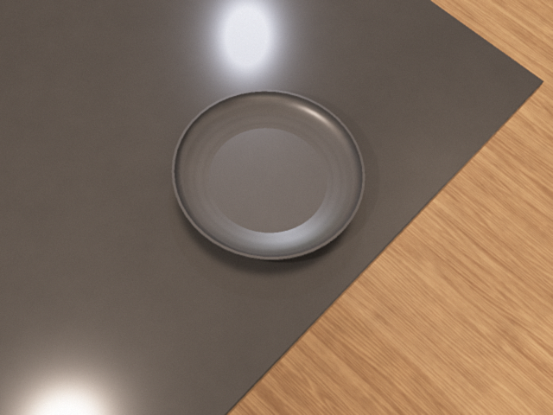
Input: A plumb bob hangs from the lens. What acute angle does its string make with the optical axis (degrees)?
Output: about 26 degrees
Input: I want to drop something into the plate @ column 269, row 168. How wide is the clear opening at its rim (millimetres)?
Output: about 263 millimeters
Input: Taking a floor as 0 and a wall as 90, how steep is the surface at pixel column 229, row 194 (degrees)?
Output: about 0 degrees
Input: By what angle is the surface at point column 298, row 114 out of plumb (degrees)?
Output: about 66 degrees
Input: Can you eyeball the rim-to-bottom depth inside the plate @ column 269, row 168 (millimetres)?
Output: about 29 millimeters
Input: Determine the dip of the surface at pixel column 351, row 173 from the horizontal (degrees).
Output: about 29 degrees
